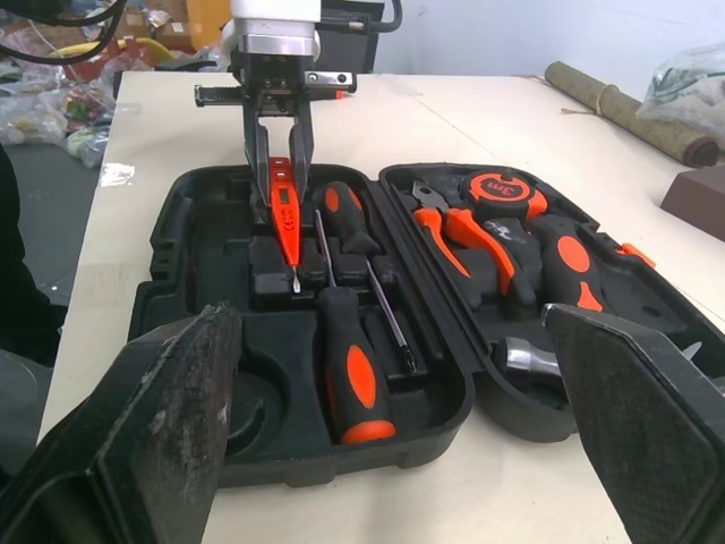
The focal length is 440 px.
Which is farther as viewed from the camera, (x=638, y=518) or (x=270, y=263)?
(x=270, y=263)

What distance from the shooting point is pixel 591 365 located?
0.264ft

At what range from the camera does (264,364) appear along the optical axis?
20.1cm

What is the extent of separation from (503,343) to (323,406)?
9.3 centimetres

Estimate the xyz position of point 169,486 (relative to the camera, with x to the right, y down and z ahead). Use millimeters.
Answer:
(-26, 29, 61)

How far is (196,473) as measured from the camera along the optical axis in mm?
70

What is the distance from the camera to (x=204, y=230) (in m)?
0.301

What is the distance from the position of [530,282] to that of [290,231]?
0.490 ft

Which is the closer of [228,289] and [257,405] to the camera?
[257,405]

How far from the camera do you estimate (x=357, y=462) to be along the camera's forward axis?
0.540 feet

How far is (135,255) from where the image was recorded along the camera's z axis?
287 mm

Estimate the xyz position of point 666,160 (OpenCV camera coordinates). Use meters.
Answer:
(0.367, -0.137, 0.527)

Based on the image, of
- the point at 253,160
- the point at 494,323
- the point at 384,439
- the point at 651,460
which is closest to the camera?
the point at 651,460

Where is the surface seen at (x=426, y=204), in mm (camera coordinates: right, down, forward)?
(48, -51, 330)

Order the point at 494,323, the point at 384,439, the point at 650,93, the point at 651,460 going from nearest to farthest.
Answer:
the point at 651,460, the point at 384,439, the point at 494,323, the point at 650,93

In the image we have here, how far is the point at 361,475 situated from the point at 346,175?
9.07 inches

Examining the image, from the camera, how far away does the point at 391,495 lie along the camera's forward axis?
175 mm

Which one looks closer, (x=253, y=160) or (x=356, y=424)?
(x=356, y=424)

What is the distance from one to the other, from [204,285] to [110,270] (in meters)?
0.068

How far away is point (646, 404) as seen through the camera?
0.065 m

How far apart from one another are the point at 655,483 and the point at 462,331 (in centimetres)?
15.3

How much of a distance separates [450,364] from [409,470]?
0.049 metres

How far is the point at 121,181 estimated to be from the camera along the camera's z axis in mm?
366
